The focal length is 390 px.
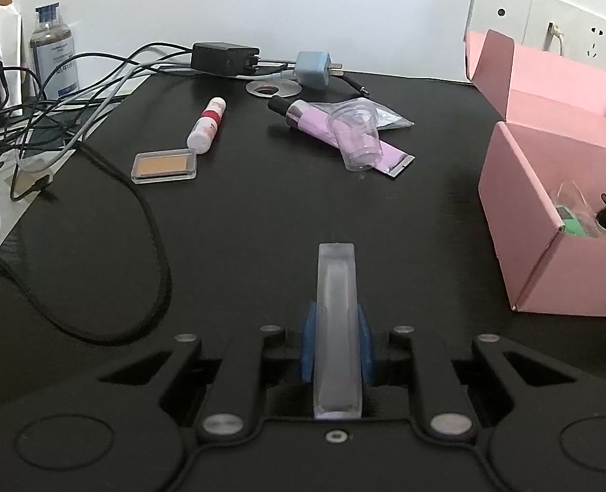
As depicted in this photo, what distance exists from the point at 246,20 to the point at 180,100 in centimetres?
16.5

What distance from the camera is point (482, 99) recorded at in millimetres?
425

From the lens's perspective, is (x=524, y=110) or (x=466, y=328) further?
(x=524, y=110)

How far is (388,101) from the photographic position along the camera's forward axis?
38.0 centimetres

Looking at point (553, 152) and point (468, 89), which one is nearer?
point (553, 152)

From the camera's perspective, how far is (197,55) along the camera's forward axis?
1.261 ft

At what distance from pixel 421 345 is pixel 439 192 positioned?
0.191 meters

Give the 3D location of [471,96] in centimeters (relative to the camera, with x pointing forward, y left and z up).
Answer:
(43.0, -21.0, 18.6)

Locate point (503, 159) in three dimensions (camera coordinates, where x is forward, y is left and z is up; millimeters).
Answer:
(209, -120, 51)

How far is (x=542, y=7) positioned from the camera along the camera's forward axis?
37.6 cm

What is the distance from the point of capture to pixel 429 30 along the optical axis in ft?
1.392

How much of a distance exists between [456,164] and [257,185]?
0.160m

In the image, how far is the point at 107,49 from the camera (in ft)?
1.458

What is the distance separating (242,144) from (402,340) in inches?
9.08

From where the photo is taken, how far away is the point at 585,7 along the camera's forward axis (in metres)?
0.365

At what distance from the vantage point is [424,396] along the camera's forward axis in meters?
0.068

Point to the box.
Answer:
(591, 202)
